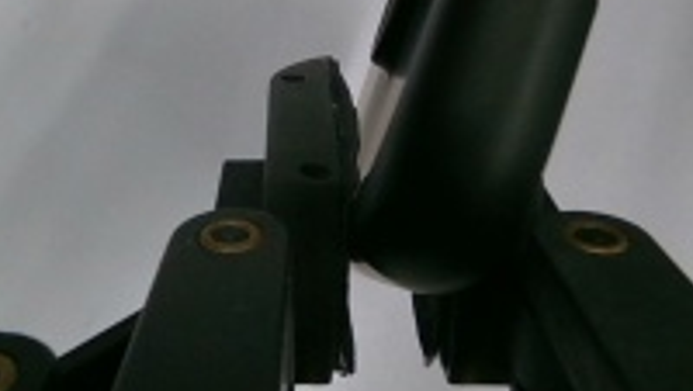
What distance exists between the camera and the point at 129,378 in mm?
59

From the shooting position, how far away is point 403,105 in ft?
0.255

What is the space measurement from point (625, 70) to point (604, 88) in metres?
0.013

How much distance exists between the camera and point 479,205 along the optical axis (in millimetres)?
76

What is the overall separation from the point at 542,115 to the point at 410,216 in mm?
17

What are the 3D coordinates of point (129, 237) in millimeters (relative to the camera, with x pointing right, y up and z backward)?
(-65, -12, -226)

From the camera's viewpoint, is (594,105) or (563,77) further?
(594,105)

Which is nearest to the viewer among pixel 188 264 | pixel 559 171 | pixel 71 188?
pixel 188 264

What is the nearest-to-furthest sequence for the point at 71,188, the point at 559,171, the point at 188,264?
the point at 188,264 → the point at 71,188 → the point at 559,171

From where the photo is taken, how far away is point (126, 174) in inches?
8.96

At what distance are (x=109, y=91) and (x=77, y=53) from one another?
0.015 metres

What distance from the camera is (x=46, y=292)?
8.54 inches

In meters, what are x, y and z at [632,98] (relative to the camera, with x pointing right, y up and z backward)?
(0.109, 0.037, -0.289)

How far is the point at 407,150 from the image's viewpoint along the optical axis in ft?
0.253

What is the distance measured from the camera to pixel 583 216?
0.082m

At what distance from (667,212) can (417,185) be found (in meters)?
0.237

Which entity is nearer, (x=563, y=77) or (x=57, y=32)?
(x=563, y=77)

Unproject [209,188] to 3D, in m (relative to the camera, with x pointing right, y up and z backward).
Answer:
(-0.043, 0.002, -0.235)

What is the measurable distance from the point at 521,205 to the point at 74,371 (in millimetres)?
46

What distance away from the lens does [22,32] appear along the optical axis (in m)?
0.224

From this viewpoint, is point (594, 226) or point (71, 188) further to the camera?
point (71, 188)

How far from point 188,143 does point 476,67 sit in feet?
0.564

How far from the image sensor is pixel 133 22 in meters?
0.234
